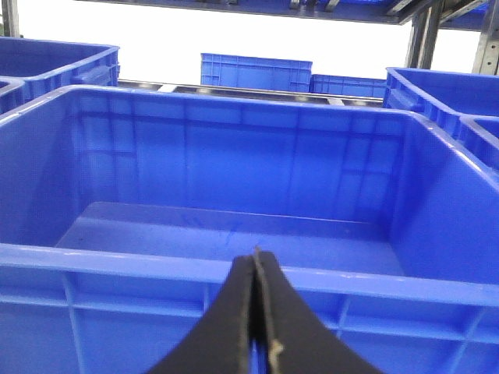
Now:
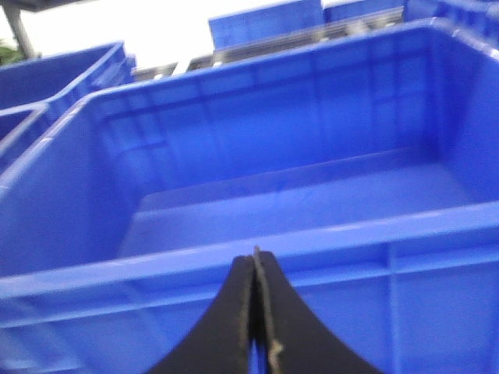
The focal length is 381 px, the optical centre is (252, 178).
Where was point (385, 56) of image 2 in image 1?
[362, 132]
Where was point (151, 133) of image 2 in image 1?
[122, 140]
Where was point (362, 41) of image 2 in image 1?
[347, 112]
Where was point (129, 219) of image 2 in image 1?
[71, 221]
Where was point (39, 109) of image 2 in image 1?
[16, 84]
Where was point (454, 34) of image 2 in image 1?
[427, 130]
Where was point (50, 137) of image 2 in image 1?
[21, 114]
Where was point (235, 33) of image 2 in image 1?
[224, 77]
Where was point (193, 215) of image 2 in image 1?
[141, 233]
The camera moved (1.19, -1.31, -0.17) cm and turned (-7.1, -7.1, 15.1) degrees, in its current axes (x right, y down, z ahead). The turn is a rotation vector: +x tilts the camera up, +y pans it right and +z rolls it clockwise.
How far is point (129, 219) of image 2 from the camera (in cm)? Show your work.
In image 1: (71, 221)
Lens distortion: small
Corrected for the turn = (71, 221) rotated by (7.1, 7.1, -15.1) degrees = (137, 210)
Disparity in y = 210 - 219 = -9 px, too small to triangulate
Depth by eye ~ 49.7 cm
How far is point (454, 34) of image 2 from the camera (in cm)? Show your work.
In image 1: (427, 130)
Lens distortion: small
Corrected for the turn = (427, 130) rotated by (7.1, 7.1, -15.1) degrees = (467, 21)
Disparity in x = 467 - 454 = 13 px
Pixels from centre = 467 - 252 = 215 px
Depth = (focal length * move right - pixels from centre * move ahead) / disparity = (381 * 1.19 - 215 * (-0.17)) / 13 = (453.39 - (-36.55)) / 13 = 489.94 / 13 = 37.7 cm
